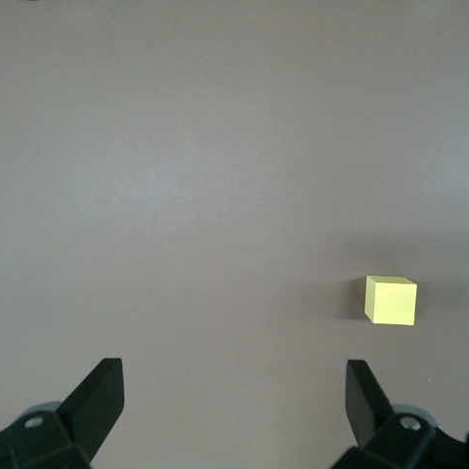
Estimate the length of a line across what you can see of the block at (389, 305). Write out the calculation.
Physical size ≈ 7.0 cm
Edge pixels: (389, 324), (391, 277)
Size in pixels = √((391 - 389)² + (324 - 277)²) = 47 px
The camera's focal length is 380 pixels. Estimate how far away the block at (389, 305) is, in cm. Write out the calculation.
Depth = focal length · physical size / size in pixels = 380 · 7.0 / 47 = 56.6 cm
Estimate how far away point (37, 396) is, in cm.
67.6
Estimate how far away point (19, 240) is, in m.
0.66
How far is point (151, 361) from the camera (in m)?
0.66
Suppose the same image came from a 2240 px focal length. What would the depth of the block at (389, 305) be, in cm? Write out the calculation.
Depth = focal length · physical size / size in pixels = 2240 · 7.0 / 47 = 333.6 cm
